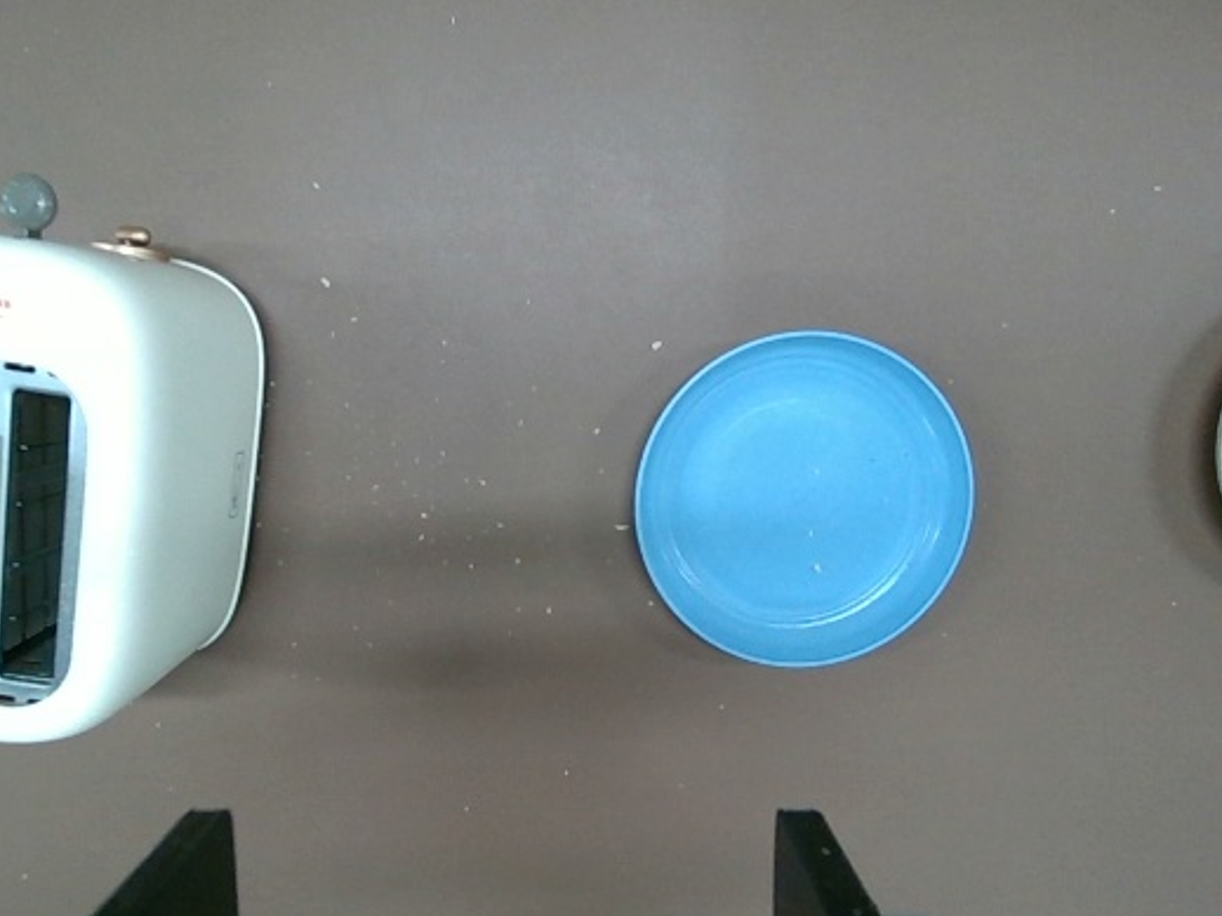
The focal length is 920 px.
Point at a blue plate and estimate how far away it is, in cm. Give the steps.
Pixel: (806, 486)
Endpoints: (636, 499), (973, 499)
Apparent span = 973 - 636 = 337 px
True span: about 19.8 cm
Distance = focal length * true span / apparent span = 920 * 19.8 / 337 = 54.1 cm
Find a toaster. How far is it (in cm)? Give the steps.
Pixel: (104, 361)
Endpoints: (27, 740), (62, 245)
Apparent span = sqrt((62 - 27)^2 + (740 - 245)^2) = 496 px
True span: about 21.6 cm
Distance = focal length * true span / apparent span = 920 * 21.6 / 496 = 40.1 cm
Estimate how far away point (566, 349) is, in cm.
54.0
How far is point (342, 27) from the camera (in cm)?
51.1
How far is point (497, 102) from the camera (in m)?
0.519
